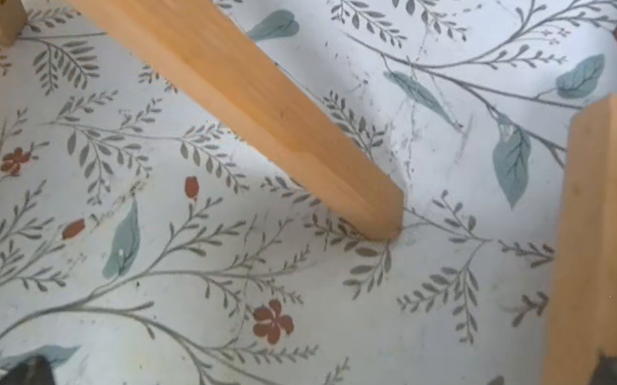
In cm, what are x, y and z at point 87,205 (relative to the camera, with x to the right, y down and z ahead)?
(-9.2, 0.3, 23.4)

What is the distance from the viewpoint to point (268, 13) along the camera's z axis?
0.263m

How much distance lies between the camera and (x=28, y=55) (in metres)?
0.272

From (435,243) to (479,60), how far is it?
8.4 centimetres

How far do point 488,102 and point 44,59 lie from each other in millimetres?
218

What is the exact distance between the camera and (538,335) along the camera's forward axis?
192 mm

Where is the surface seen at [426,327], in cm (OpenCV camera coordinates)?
(4.1, 4.2, 19.7)

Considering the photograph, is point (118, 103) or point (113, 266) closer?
point (113, 266)

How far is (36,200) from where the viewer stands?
0.238 meters

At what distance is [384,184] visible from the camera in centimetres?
19.6

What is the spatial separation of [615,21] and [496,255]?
0.415 feet

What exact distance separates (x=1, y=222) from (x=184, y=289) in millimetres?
88

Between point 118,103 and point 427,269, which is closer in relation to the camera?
point 427,269

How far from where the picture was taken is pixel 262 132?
14.8cm

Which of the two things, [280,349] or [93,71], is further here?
[93,71]

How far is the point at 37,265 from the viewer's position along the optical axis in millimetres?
226

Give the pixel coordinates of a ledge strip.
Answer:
(591, 263)

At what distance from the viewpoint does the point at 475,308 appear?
0.648 ft
